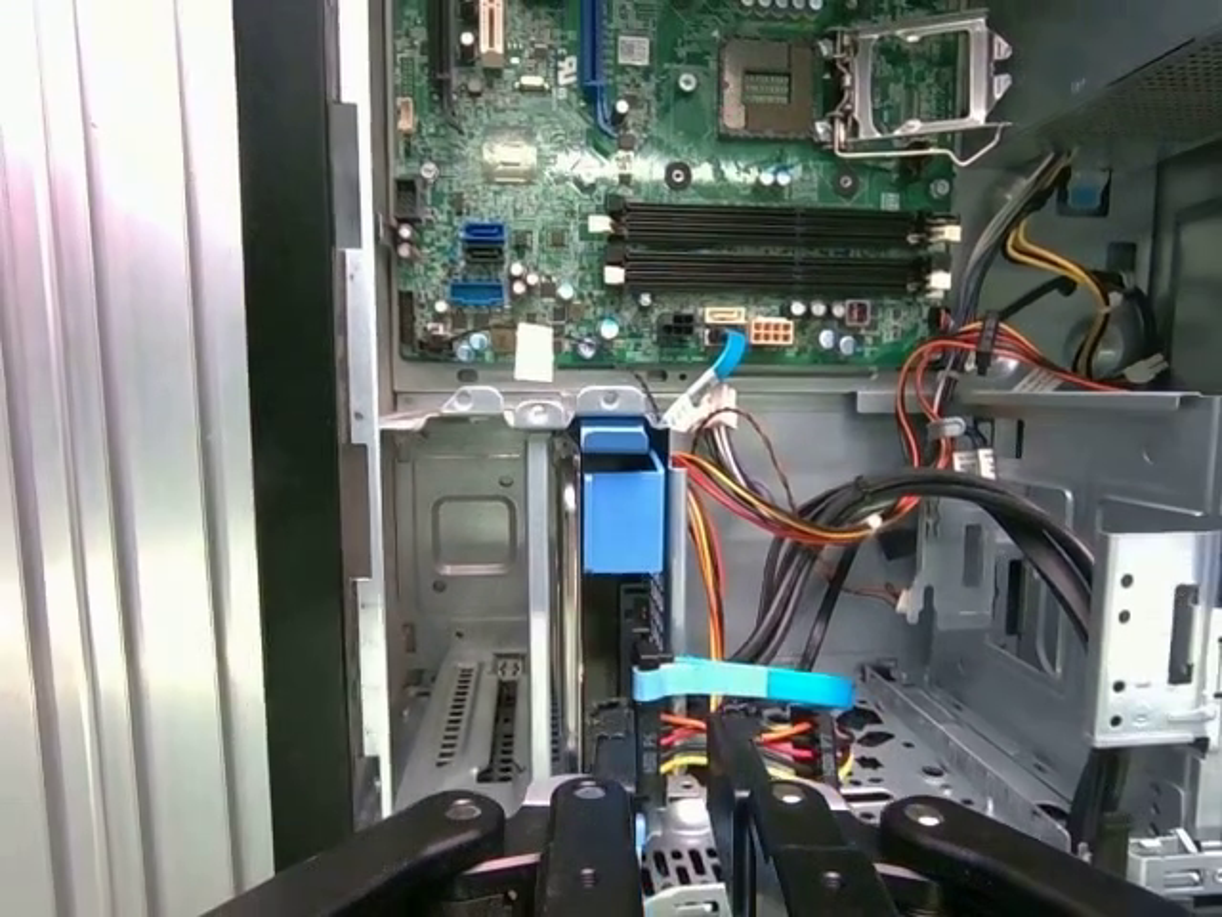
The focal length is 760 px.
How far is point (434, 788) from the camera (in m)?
0.236
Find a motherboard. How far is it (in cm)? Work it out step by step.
Position in the image: (625, 190)
Opposite edges: (396, 185), (951, 185)
Apparent size = 951 - 396 = 555 px
Real size ≈ 25.0 cm
Depth = focal length · real size / apparent size = 760 · 25.0 / 555 = 34.2 cm
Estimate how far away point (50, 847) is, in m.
0.175
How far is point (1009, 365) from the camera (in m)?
0.328
